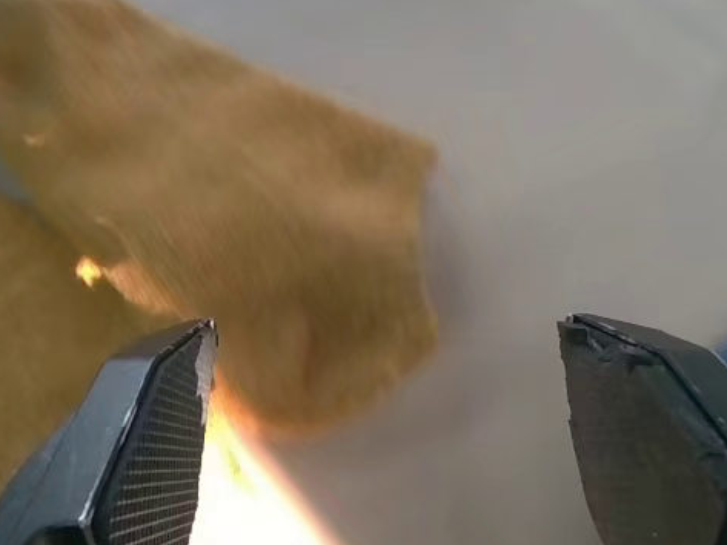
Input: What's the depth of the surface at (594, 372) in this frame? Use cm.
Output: 9.2cm.
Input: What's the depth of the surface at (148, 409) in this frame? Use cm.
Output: 6.9cm.
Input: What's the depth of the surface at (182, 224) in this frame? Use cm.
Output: 13.2cm.
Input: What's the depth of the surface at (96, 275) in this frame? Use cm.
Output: 14.0cm.
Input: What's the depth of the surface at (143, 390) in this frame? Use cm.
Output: 7.1cm.
